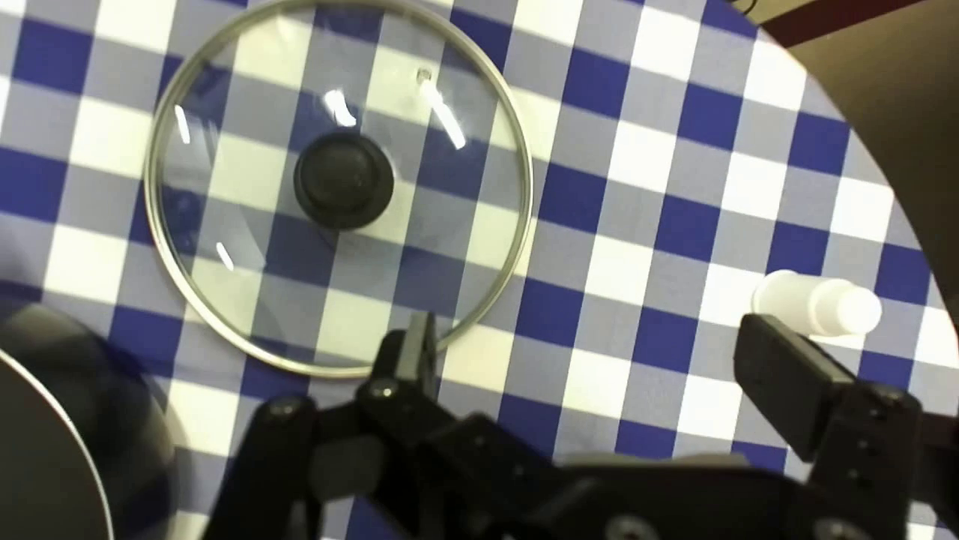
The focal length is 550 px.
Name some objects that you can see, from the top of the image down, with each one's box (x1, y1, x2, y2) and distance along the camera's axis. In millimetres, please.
1. glass pot lid: [145, 0, 532, 376], 324 mm
2. white plastic bottle: [751, 270, 882, 337], 359 mm
3. black pot: [0, 300, 176, 540], 266 mm

